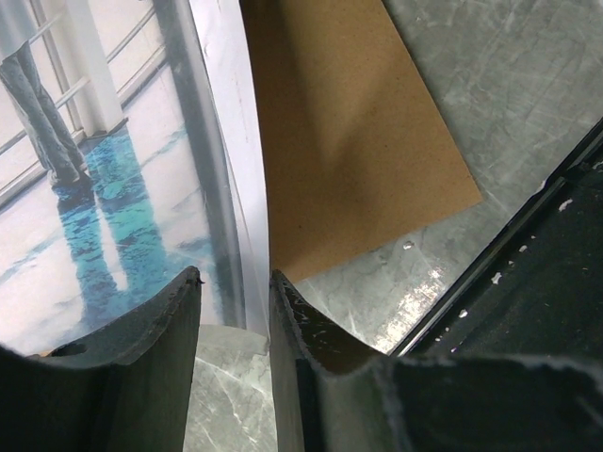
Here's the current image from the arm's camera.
For the fingers to line up with the brown backing board located at (x=369, y=178), the hand should shift 5.7 centimetres to the right.
The z-distance from the camera to the brown backing board located at (x=369, y=178) is 17.6 centimetres.
